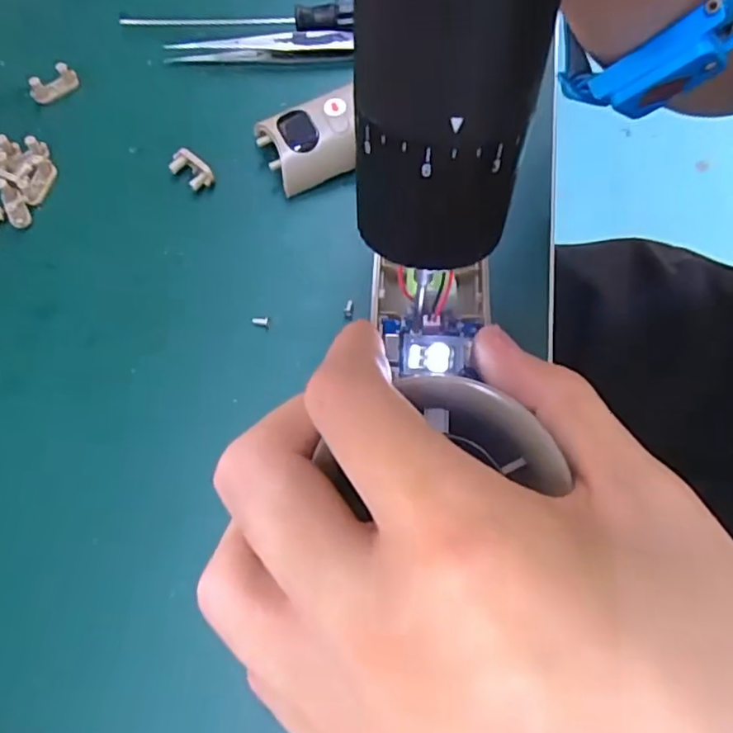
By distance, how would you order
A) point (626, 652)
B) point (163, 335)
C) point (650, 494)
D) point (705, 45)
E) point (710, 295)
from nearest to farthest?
point (626, 652) → point (650, 494) → point (705, 45) → point (163, 335) → point (710, 295)

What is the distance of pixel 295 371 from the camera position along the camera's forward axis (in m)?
0.196

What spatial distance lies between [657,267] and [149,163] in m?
0.291

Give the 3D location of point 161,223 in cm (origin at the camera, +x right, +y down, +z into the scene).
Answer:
(-7.7, -5.4, 22.1)

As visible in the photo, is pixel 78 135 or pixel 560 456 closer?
pixel 560 456

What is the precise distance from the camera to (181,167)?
22.7cm

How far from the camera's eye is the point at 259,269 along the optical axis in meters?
0.213

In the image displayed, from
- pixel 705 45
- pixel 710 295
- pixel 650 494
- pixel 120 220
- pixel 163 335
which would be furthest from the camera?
pixel 710 295

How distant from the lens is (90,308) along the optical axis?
0.677 feet

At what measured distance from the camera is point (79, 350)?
199mm

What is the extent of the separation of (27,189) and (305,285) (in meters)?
0.112

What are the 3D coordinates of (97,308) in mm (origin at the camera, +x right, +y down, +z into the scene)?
(-95, -21, 207)

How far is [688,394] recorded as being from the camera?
12.77 inches

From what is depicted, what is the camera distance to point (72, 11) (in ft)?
0.863

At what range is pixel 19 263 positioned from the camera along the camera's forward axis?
0.213m

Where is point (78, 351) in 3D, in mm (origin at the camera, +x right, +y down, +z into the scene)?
(-98, -5, 198)

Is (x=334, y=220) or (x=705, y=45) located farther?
(x=334, y=220)

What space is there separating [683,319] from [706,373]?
0.106ft

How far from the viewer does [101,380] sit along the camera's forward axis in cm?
19.5

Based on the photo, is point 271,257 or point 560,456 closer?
point 560,456

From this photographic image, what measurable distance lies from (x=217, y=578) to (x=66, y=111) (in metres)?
0.214

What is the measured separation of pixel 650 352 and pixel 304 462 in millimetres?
278

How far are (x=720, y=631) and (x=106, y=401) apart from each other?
6.93 inches
